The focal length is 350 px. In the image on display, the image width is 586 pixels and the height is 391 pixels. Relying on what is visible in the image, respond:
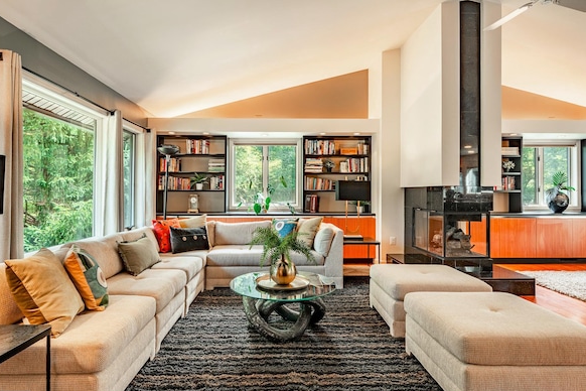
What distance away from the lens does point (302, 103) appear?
6.53 m

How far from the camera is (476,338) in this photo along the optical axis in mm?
1763

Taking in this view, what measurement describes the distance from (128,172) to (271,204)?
248 cm

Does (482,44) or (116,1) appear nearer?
(116,1)

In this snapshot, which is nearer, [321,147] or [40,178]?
[40,178]

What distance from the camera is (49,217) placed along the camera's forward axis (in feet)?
11.1

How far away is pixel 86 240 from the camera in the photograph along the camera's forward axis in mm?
2943

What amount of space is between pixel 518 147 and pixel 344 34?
12.6 ft

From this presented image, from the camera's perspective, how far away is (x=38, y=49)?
115 inches

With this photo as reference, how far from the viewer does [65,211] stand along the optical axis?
12.0 feet

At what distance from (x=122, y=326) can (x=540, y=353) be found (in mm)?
2131

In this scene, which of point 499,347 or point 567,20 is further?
point 567,20

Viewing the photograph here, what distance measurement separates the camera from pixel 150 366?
225 cm

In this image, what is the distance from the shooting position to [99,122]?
425cm

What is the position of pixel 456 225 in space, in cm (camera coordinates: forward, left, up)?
(448, -204, -37)

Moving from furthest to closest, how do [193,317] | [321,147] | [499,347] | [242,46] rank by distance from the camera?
1. [321,147]
2. [242,46]
3. [193,317]
4. [499,347]

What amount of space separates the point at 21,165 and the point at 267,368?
2.26 m

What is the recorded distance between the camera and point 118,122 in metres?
4.28

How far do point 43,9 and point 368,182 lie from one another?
446 centimetres

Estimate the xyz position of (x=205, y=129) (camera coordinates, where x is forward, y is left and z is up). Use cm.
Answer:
(595, 148, 112)

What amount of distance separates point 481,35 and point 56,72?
475 cm

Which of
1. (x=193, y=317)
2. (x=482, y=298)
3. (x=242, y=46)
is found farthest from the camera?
(x=242, y=46)

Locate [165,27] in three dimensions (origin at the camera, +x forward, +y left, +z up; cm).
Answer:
(327, 118, 156)
